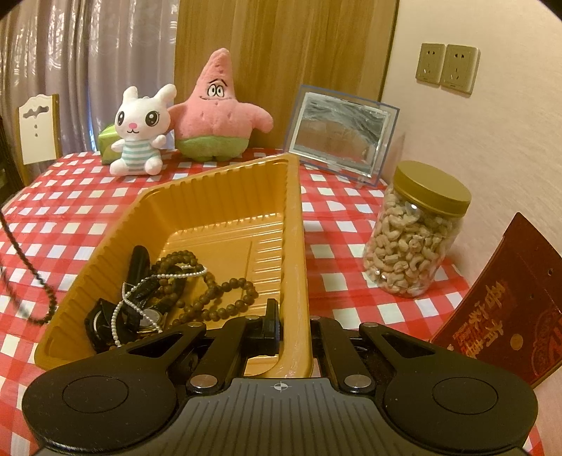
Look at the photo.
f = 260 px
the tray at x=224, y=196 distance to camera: 27.8 cm.
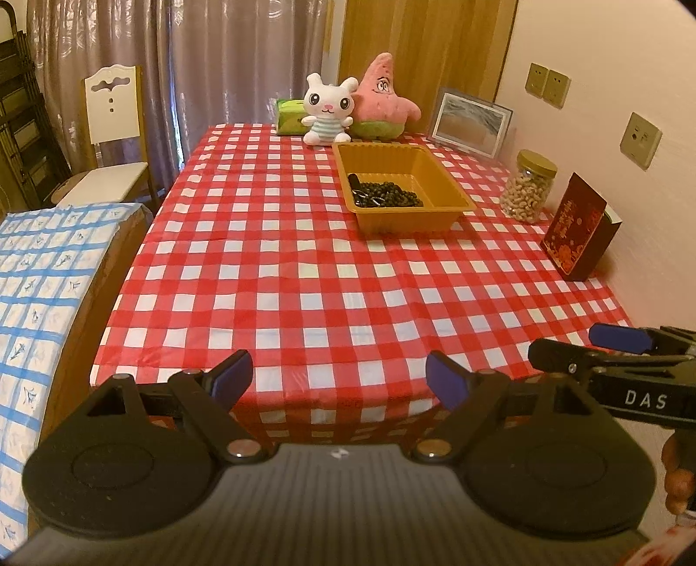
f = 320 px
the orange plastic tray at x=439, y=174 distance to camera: 57.2 cm.
